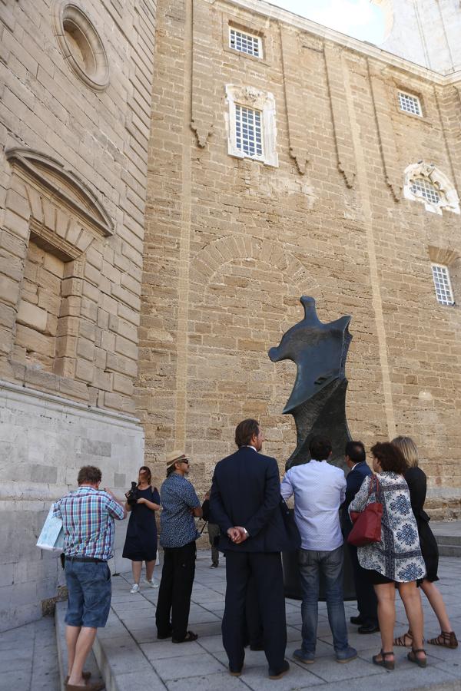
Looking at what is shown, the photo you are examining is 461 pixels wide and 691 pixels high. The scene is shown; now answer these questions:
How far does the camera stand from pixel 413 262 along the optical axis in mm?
13547

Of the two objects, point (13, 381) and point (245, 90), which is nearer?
point (13, 381)

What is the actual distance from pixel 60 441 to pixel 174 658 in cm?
357

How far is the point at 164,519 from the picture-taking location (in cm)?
405

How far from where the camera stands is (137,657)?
128 inches

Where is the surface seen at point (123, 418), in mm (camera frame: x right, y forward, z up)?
(-1692, 7797, -1158)

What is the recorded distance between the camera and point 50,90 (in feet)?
23.2

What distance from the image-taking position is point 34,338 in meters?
6.52

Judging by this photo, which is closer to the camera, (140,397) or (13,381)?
(13,381)

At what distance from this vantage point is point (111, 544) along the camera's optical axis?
3305 mm

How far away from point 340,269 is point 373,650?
10.1 m

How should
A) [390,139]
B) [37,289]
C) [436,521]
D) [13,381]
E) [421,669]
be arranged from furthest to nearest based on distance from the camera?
[390,139] → [436,521] → [37,289] → [13,381] → [421,669]

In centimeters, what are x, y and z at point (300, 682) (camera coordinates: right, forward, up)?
(39, 274, -187)

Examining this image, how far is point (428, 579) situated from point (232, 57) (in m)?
13.6

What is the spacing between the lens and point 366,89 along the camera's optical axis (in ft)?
49.8

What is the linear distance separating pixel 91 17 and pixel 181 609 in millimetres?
9186

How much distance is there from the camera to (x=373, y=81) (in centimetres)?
1538

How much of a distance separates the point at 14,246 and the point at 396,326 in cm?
954

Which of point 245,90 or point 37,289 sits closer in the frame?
point 37,289

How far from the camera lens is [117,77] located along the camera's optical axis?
910 cm

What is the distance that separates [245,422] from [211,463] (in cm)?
641

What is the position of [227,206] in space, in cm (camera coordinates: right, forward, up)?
(-8, 1151, 323)

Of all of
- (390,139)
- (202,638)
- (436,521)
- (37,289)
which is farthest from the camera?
(390,139)
